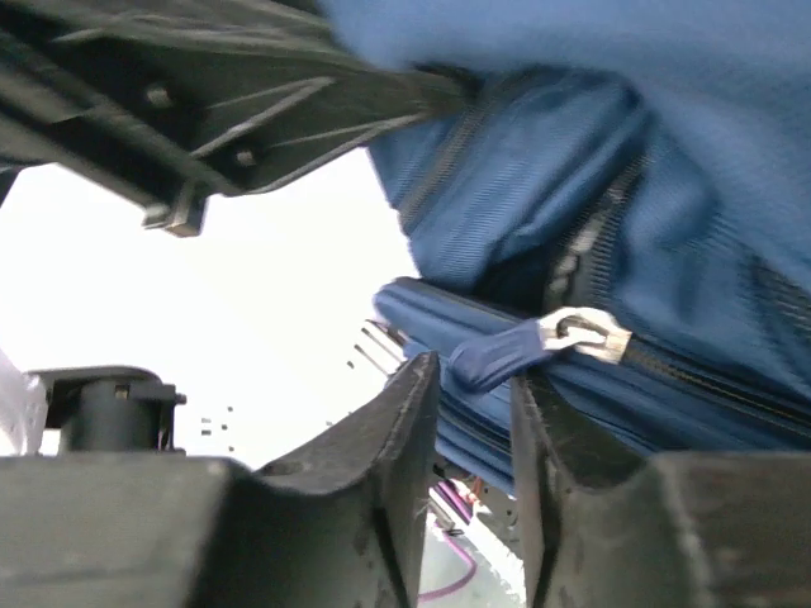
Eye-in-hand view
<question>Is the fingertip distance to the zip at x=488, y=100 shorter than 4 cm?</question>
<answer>no</answer>
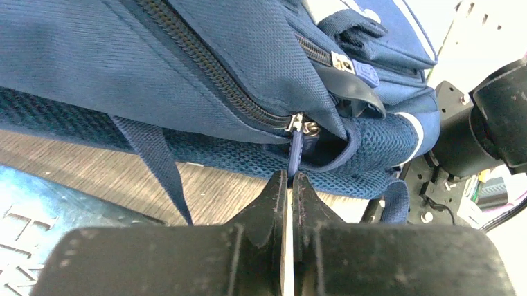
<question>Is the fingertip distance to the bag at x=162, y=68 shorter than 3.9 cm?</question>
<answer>no</answer>
